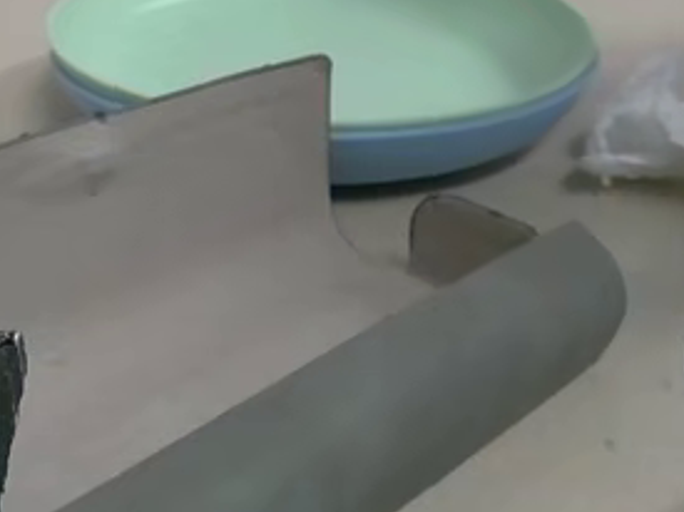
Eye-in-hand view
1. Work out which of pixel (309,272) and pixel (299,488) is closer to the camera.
Pixel (299,488)
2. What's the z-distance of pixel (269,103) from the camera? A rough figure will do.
23 centimetres
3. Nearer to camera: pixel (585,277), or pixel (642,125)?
Pixel (585,277)
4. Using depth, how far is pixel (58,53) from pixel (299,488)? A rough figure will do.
22 centimetres
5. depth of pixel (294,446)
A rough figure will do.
16 centimetres
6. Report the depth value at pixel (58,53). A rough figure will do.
33 centimetres
